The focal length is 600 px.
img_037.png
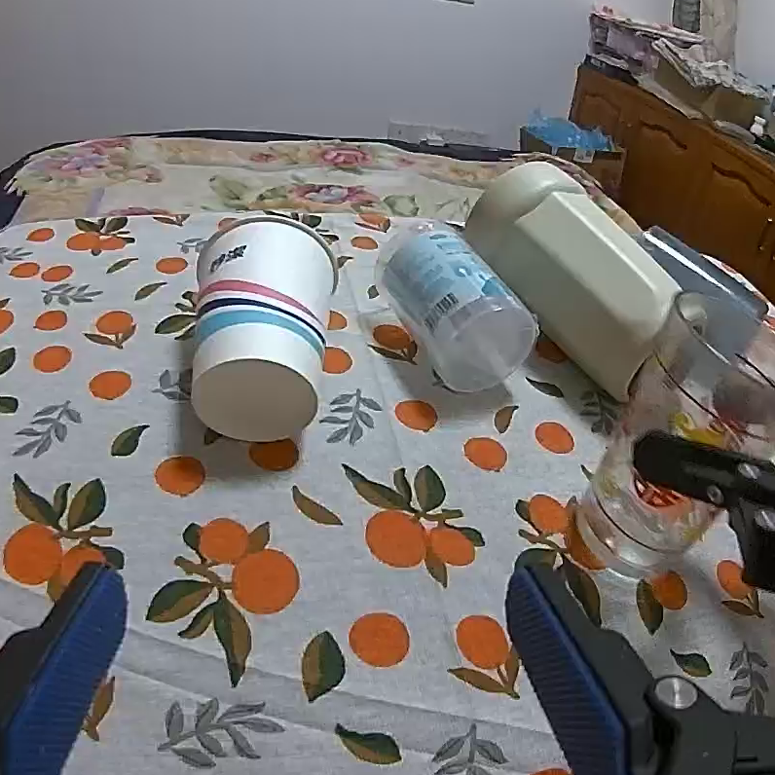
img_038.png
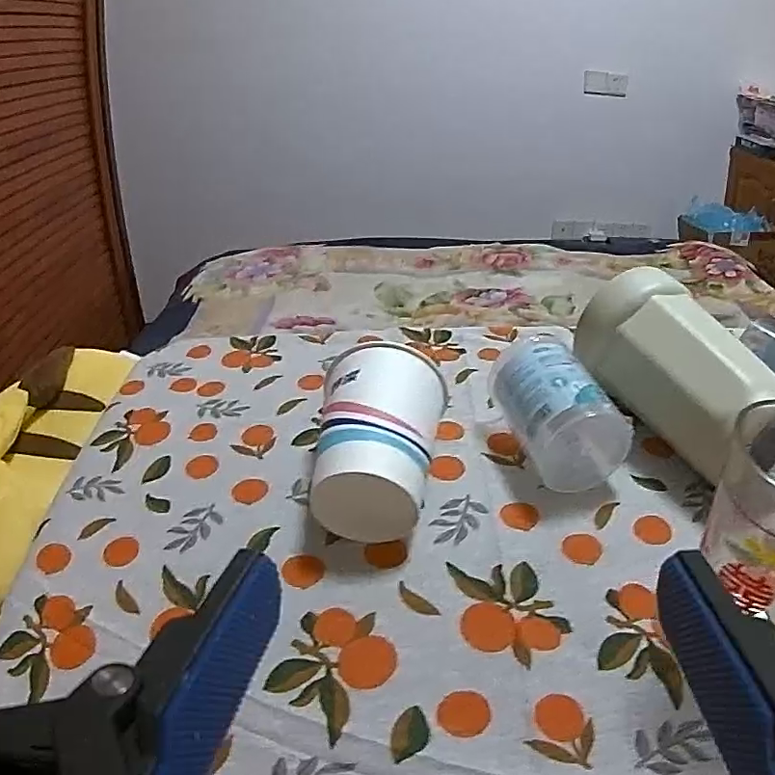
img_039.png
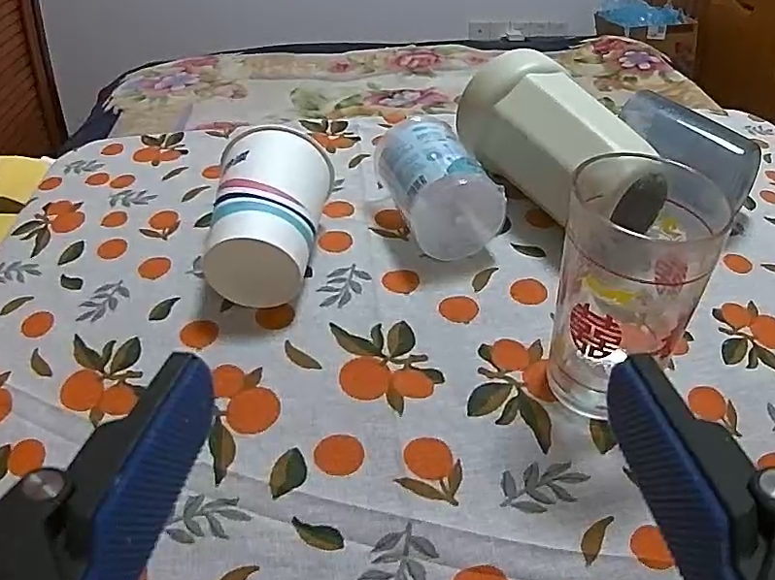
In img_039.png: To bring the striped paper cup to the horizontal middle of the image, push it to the right.
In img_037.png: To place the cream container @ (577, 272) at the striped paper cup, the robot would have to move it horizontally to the left in the image.
